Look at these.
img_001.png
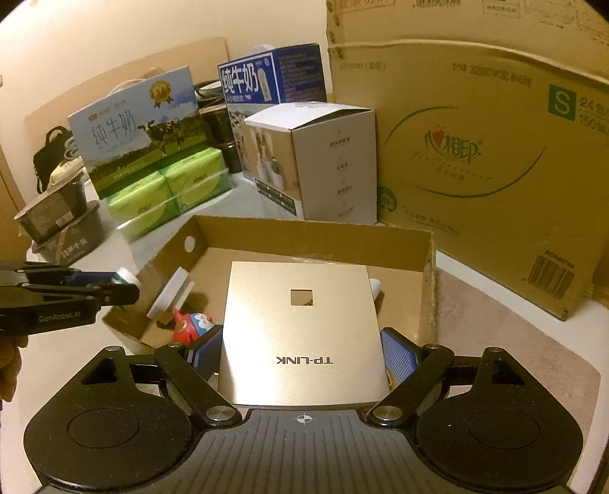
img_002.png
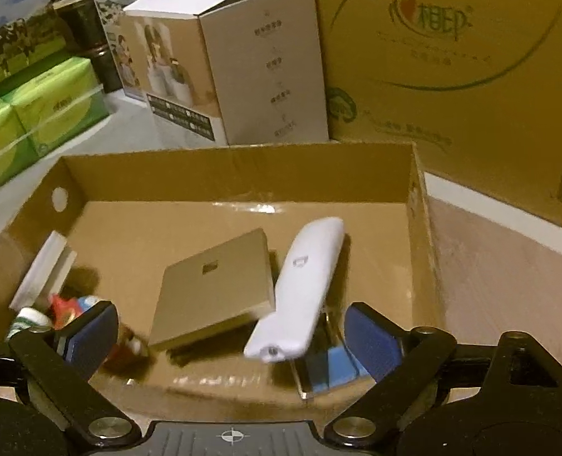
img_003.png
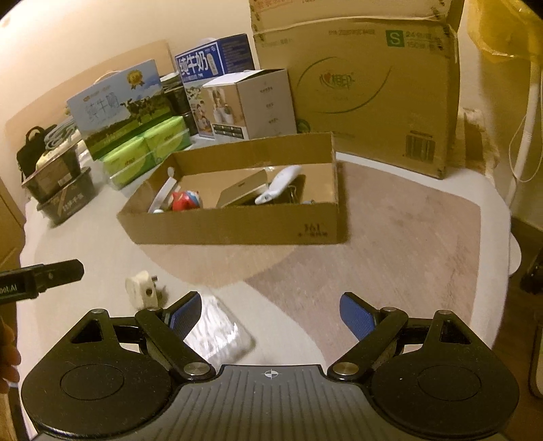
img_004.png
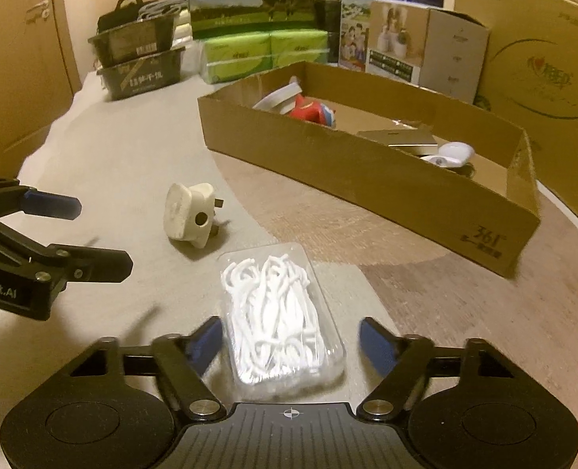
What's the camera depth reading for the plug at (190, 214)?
19.2 centimetres
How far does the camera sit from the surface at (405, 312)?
17.9 centimetres
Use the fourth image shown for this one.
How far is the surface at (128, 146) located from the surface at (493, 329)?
45.0 centimetres
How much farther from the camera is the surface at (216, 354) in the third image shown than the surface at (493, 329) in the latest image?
4.7 centimetres
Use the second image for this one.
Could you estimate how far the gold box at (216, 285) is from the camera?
27.6 centimetres
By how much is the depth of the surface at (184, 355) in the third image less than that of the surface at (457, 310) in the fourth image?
11.5 centimetres
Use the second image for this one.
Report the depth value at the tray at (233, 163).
35.1 centimetres
